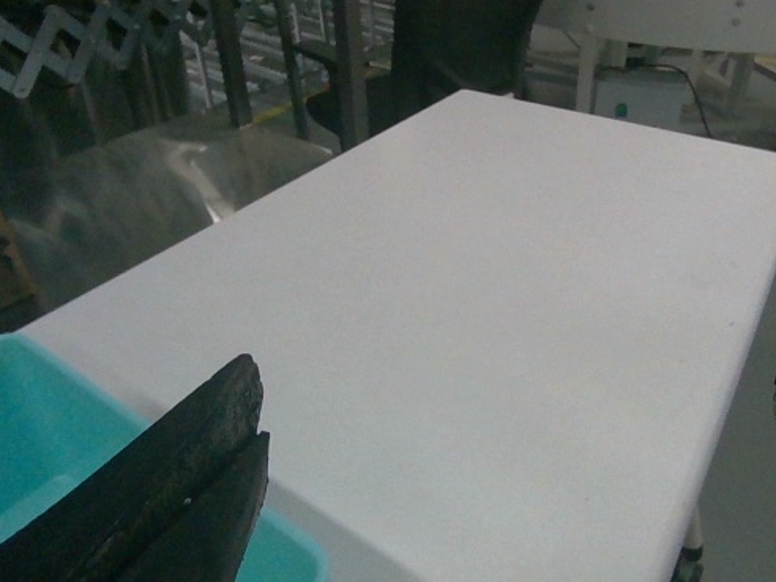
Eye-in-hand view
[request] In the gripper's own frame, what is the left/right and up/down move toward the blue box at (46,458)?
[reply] 24.2 centimetres left; 22.1 centimetres down
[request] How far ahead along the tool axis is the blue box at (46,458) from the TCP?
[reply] 16.1 centimetres
